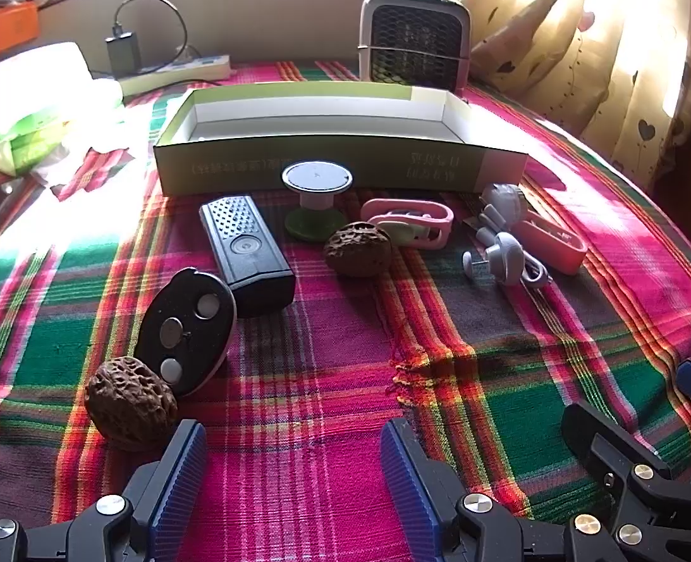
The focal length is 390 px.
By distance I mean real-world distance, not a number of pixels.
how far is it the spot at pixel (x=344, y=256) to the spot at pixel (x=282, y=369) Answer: Approximately 5.4 cm
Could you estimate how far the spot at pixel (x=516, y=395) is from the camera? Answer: Approximately 14.0 cm
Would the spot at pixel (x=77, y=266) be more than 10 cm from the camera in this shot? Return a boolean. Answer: True
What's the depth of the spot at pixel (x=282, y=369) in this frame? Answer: Approximately 14.0 cm
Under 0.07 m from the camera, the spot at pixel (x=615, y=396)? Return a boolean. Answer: False
